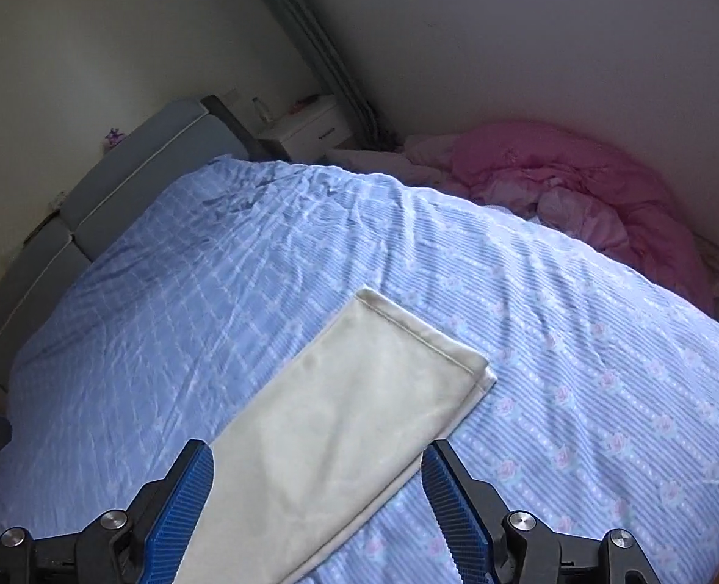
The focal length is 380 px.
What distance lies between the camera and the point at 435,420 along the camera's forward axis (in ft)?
1.300

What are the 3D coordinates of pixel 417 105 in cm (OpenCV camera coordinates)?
(28.7, -87.2, 158.6)

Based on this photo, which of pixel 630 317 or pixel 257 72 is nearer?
pixel 630 317

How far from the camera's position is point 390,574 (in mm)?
293

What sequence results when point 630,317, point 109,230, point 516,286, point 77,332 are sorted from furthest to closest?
1. point 109,230
2. point 77,332
3. point 516,286
4. point 630,317

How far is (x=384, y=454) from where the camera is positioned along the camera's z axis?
1.288ft

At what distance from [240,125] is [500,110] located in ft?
3.892

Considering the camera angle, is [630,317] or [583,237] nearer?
[630,317]

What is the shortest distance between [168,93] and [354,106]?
3.225 ft

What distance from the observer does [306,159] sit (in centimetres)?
183.8

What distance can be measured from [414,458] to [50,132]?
214.4 cm

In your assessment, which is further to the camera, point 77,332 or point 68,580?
point 77,332

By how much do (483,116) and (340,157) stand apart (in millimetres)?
729

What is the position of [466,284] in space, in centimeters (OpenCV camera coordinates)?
(14.9, -1.3, 51.1)

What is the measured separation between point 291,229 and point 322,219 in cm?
7.6

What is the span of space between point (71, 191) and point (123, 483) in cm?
159.7

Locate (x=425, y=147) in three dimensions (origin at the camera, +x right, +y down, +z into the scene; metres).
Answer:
(0.301, -0.646, 1.581)

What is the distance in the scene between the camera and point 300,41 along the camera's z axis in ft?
5.255

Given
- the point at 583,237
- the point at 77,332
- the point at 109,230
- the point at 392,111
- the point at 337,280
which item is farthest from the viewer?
the point at 392,111

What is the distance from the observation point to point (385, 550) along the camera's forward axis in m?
0.314

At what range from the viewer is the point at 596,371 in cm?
35.2

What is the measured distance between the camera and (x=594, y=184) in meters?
0.928

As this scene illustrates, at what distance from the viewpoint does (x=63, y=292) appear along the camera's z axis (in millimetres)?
1362
